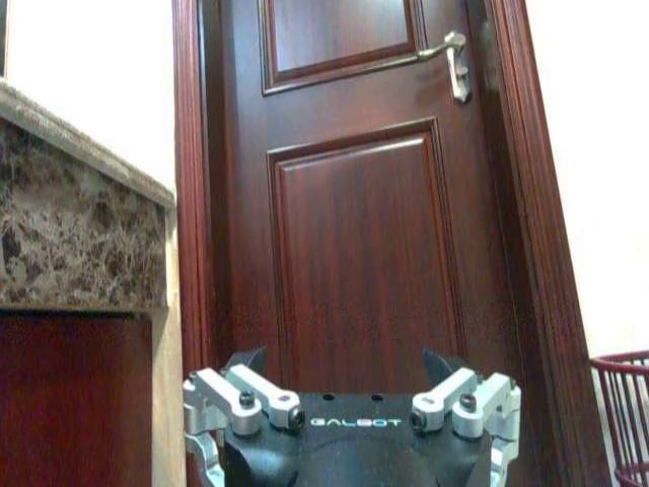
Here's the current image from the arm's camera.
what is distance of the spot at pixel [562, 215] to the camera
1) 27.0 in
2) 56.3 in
1)
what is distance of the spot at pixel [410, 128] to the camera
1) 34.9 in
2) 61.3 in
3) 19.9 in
1)
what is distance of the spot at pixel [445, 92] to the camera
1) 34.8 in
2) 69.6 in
1)
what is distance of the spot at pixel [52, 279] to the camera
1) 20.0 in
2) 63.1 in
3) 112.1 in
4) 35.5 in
1)
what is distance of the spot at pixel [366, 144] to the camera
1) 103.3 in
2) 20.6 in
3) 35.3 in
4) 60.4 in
3)
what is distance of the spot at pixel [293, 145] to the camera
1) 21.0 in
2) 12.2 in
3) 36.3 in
3)
